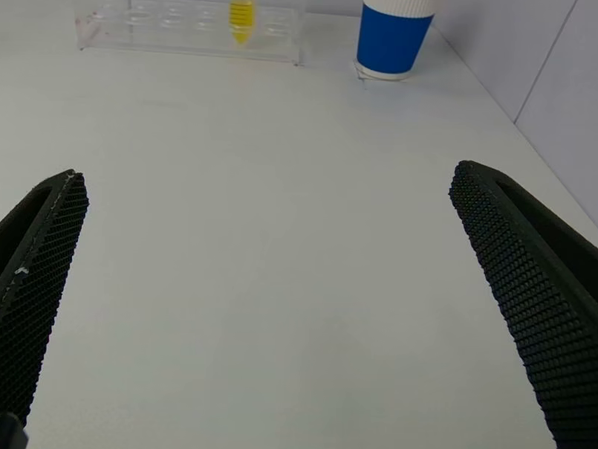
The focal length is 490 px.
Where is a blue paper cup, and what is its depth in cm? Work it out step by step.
Position in the image: (397, 10)
Endpoints: (361, 21), (427, 29)
Apparent size = √((427 − 361)² + (29 − 21)²) = 66 px
Physical size ≈ 6.3 cm
Depth = focal length × physical size ÷ apparent size = 490 × 6.3 ÷ 66 = 46.8 cm
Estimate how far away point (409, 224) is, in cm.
32.5
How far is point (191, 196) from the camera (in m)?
0.332
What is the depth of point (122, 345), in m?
0.239
